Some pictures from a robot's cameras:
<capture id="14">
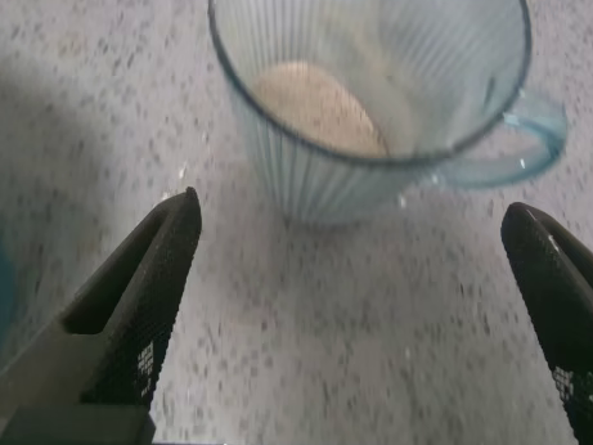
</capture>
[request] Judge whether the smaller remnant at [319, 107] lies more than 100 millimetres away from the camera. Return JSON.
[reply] {"value": true}
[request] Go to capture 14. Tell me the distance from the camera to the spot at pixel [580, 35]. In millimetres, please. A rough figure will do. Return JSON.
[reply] {"value_mm": 238}
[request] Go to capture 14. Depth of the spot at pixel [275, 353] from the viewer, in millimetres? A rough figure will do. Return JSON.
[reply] {"value_mm": 188}
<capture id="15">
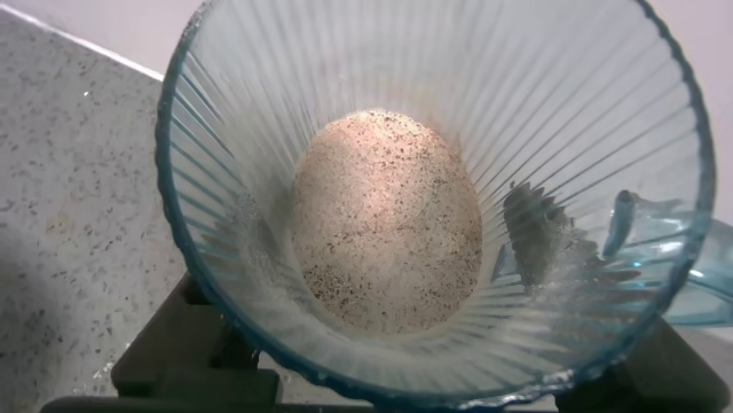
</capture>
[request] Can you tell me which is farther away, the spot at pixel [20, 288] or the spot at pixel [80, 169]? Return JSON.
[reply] {"value": "spot at pixel [80, 169]"}
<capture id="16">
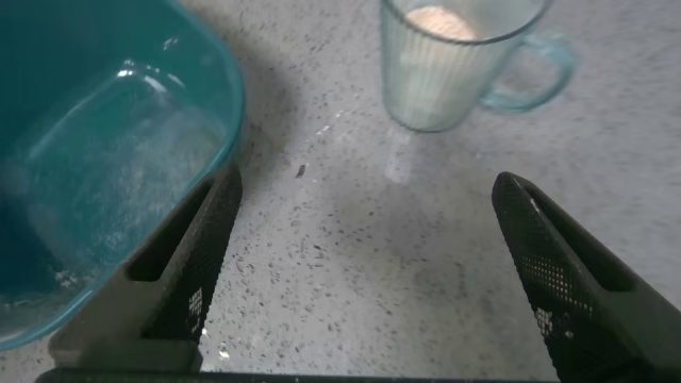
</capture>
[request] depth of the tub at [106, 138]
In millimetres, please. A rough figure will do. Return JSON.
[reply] {"value_mm": 271}
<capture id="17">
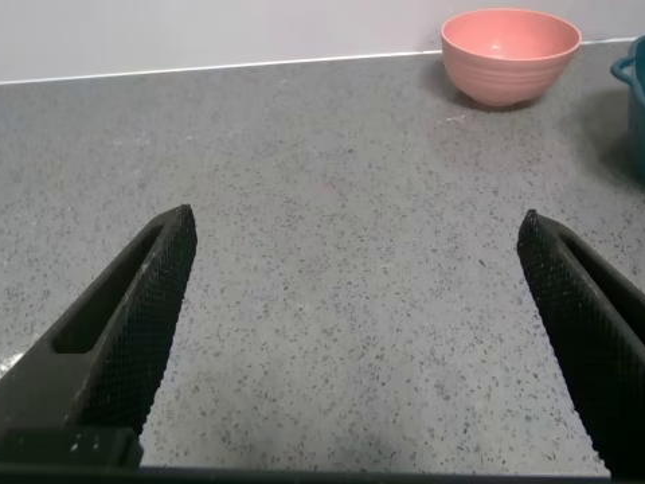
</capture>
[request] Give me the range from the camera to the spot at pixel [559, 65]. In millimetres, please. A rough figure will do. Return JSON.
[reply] {"value_mm": 434}
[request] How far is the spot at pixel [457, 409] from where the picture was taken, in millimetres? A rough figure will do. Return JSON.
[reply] {"value_mm": 260}
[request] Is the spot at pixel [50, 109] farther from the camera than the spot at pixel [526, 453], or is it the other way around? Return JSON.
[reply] {"value": "spot at pixel [50, 109]"}
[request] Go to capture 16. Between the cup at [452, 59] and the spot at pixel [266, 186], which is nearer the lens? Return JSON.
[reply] {"value": "cup at [452, 59]"}
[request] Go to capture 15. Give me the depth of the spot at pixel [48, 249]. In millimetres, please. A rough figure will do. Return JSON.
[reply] {"value_mm": 225}
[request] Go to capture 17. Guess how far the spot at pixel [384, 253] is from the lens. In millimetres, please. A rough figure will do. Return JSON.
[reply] {"value_mm": 351}
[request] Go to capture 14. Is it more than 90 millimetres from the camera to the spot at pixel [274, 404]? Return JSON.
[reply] {"value": true}
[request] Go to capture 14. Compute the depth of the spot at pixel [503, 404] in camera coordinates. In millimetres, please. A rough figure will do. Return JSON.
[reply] {"value_mm": 189}
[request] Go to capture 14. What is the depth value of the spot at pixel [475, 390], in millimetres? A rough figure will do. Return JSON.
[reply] {"value_mm": 190}
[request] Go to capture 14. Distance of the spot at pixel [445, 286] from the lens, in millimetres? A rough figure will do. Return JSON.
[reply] {"value_mm": 200}
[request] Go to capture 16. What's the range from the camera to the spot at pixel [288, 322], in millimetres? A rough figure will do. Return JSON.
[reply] {"value_mm": 229}
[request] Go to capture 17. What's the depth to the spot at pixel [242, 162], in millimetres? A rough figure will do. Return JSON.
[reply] {"value_mm": 450}
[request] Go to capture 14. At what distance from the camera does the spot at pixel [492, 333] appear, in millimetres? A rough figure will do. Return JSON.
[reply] {"value_mm": 196}
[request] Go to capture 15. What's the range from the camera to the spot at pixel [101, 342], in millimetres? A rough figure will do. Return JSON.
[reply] {"value_mm": 222}
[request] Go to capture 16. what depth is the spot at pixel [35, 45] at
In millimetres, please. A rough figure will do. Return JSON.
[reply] {"value_mm": 238}
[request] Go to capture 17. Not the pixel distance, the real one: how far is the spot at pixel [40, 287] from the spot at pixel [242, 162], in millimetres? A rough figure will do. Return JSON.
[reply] {"value_mm": 215}
